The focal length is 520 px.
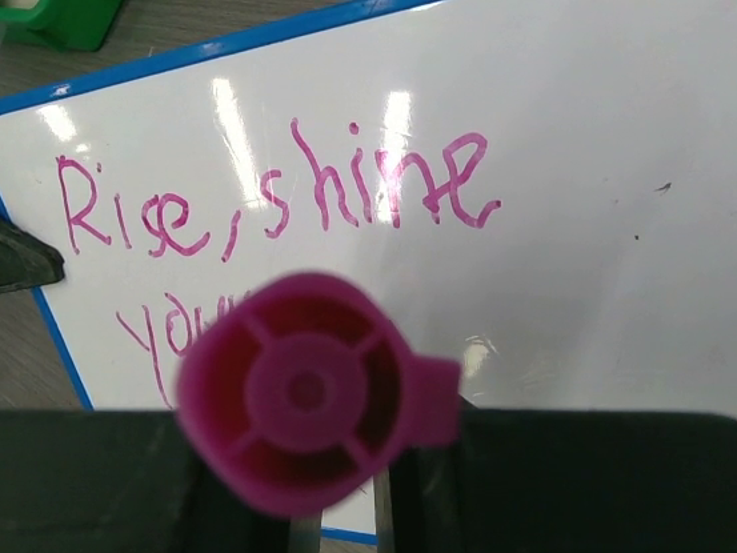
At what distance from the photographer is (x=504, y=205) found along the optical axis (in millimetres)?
155

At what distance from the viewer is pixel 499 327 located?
0.169m

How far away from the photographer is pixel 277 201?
0.183 meters

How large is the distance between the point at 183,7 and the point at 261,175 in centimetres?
33.2

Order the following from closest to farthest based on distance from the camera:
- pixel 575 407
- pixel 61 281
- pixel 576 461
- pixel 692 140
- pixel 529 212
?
pixel 576 461 → pixel 692 140 → pixel 529 212 → pixel 575 407 → pixel 61 281

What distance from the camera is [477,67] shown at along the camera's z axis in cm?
14.3

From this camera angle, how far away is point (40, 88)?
0.632 ft

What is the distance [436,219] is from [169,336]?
128 mm

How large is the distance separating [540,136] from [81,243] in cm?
18.5

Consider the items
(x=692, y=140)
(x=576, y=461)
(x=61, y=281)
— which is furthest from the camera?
(x=61, y=281)

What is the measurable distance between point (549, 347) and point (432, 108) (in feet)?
0.269

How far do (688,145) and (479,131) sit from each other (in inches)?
2.09

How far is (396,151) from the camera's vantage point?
0.161m

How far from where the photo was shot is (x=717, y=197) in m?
0.134

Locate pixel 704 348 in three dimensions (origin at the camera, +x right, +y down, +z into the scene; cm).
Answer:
(9.5, 2.0, 14.8)

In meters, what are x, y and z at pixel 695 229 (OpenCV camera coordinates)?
(0.086, -0.012, 0.138)

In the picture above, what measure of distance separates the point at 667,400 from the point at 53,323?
0.828ft

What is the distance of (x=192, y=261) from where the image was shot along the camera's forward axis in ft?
0.662

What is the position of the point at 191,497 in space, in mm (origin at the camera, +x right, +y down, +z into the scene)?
(-12, 15, 36)

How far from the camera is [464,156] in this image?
0.504 feet

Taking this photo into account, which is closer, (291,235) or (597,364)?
(597,364)

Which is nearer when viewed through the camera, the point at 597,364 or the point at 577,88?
the point at 577,88

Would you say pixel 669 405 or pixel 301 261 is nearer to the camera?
pixel 669 405
